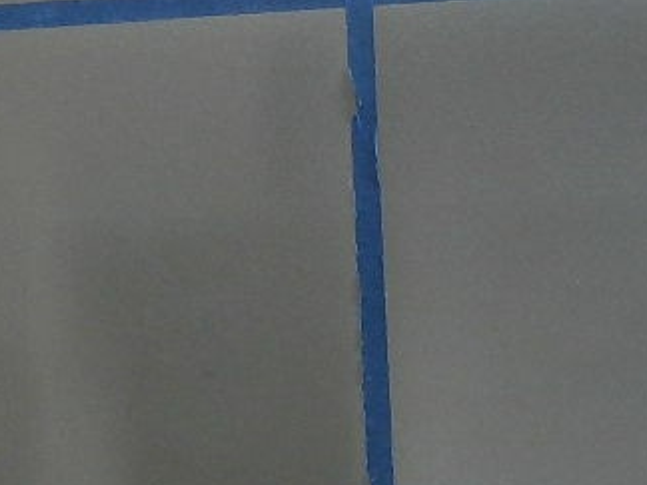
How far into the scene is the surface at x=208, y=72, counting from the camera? 13.7in.
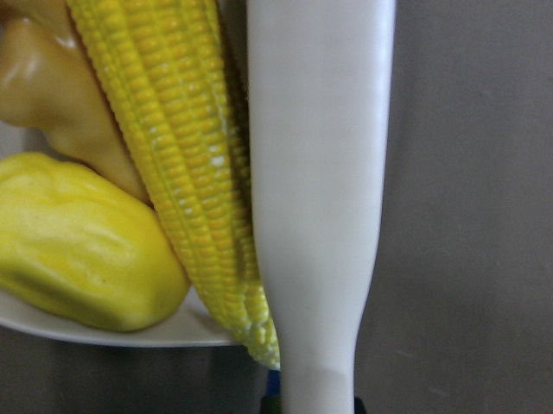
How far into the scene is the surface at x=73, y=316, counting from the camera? 6.9in.
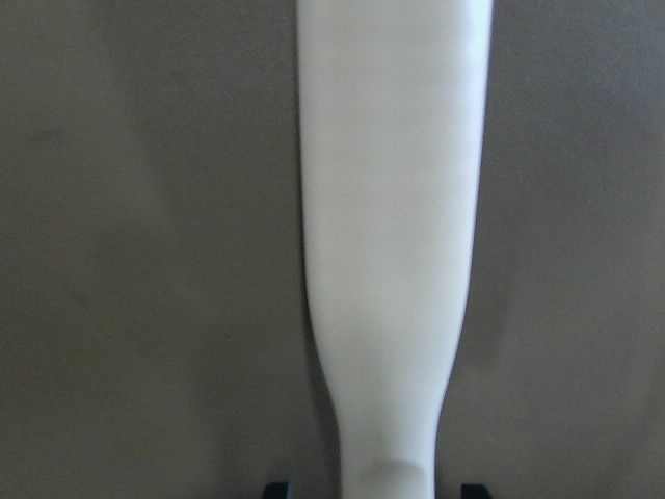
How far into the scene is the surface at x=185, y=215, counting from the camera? 6.5in.
